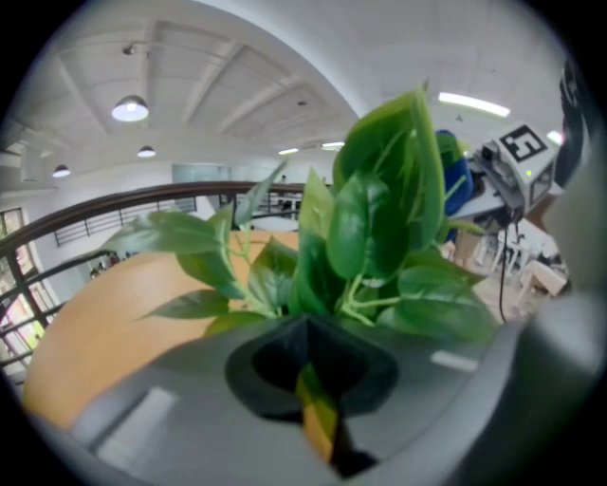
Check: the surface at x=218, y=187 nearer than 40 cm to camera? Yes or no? No.
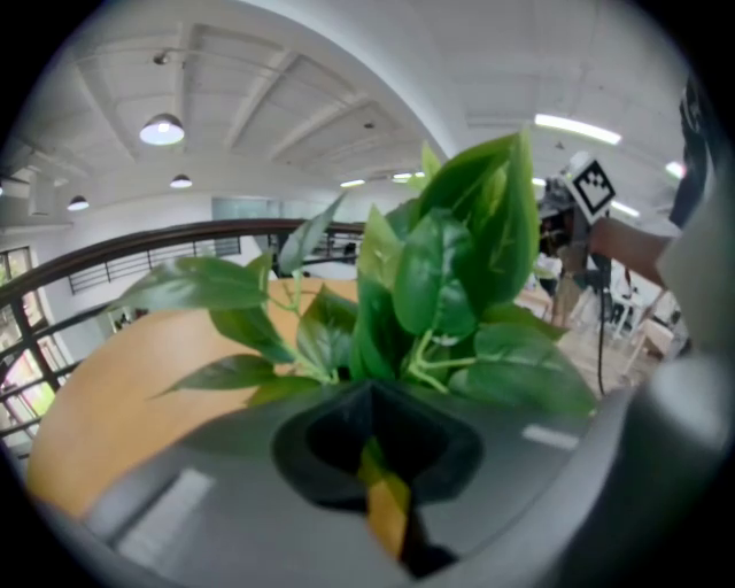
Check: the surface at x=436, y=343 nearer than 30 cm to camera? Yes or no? Yes.
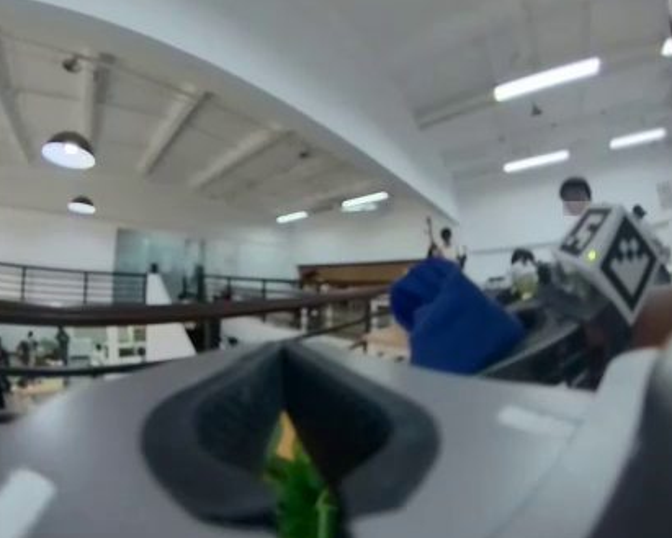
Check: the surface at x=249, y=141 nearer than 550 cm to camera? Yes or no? Yes.
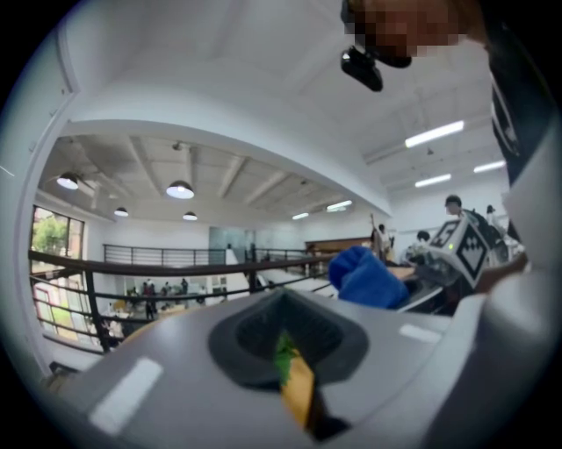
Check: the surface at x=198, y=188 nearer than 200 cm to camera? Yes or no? No.
